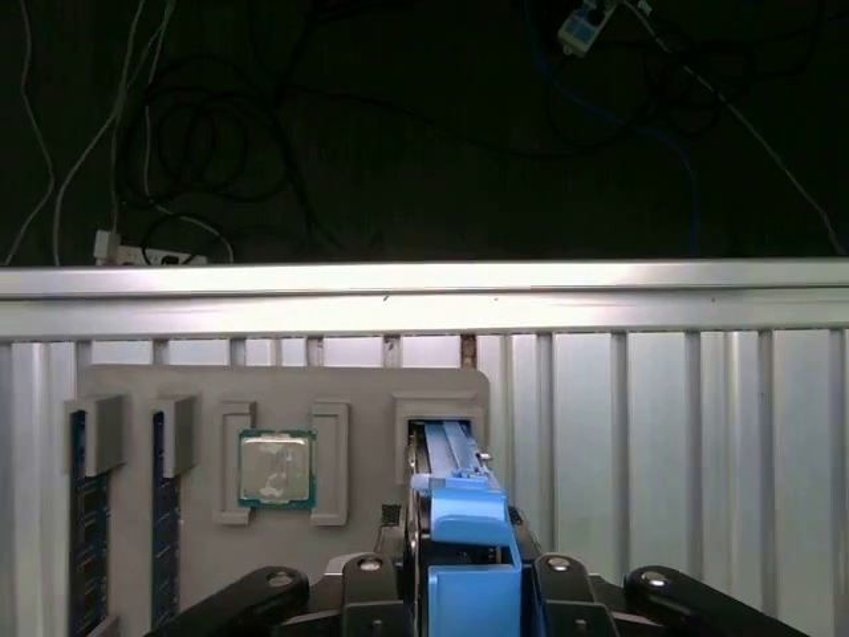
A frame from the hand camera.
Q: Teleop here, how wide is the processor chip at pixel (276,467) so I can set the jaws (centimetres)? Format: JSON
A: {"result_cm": 3.6}
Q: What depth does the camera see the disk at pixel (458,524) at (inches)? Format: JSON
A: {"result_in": 4.6}
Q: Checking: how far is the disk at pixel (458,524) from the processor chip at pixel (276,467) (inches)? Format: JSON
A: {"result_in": 6.1}
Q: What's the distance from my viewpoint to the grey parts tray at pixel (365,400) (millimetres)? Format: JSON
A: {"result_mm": 264}
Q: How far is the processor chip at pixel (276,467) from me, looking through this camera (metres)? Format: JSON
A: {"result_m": 0.251}
